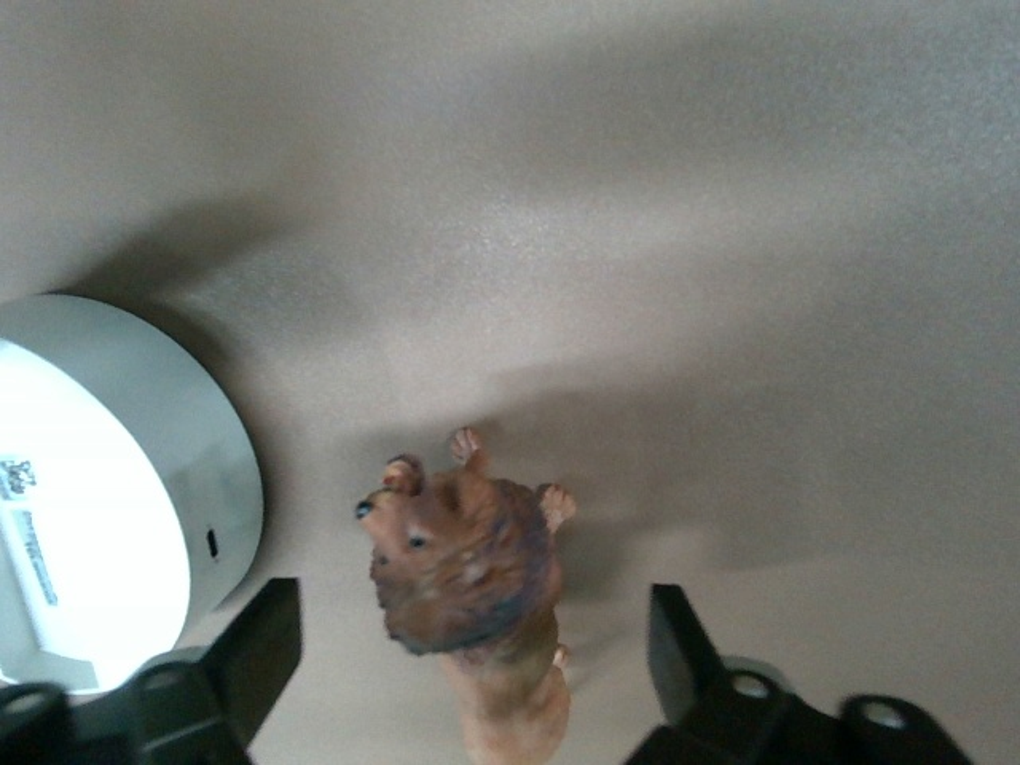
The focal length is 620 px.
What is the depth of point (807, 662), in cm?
17.7
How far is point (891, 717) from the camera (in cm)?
9.5
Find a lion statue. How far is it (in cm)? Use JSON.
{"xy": [469, 582], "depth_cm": 10.5}
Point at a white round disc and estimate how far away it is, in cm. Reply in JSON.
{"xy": [110, 494], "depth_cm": 16.0}
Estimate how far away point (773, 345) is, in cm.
15.1
